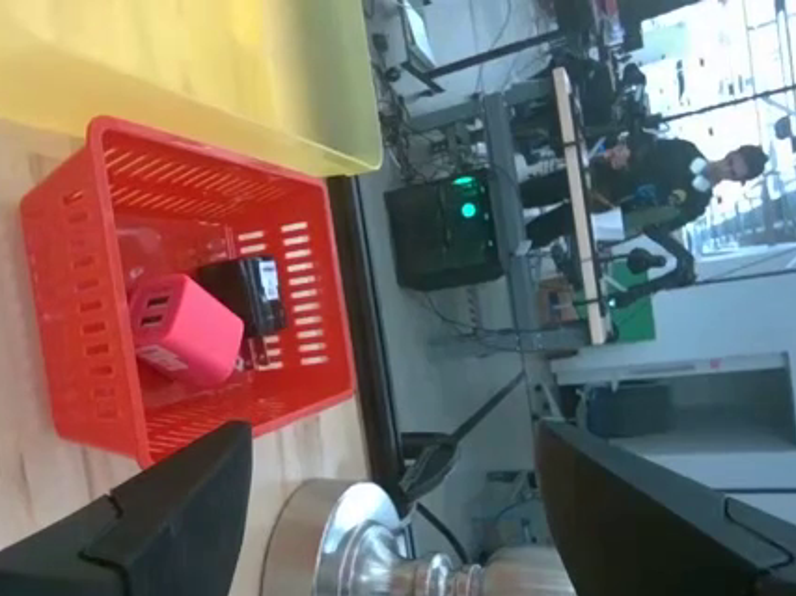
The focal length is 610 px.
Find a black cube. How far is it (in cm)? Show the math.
Position in the image: (248, 295)
Edge pixels: (229, 261), (283, 327)
Size in the image = sqrt((283 - 229)^2 + (327 - 261)^2) = 85 px
Real size ≈ 4.3 cm
Depth = focal length * real size / size in the image = 610 * 4.3 / 85 = 30.9 cm
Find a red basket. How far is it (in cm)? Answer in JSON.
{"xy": [179, 319], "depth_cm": 23.7}
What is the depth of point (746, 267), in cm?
290.4
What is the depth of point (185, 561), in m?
0.07
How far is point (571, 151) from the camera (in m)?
2.55
